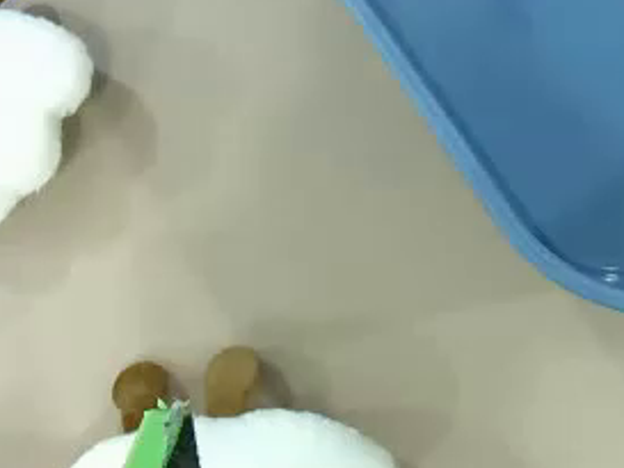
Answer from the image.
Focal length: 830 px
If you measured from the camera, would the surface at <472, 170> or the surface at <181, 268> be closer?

surface at <472, 170>

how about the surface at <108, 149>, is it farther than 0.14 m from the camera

Yes.

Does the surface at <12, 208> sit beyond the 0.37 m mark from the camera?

No.

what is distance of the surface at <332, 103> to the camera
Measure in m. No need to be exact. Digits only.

0.25

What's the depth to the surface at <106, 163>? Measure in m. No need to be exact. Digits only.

0.27

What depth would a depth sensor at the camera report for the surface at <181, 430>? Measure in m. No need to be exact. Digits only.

0.13

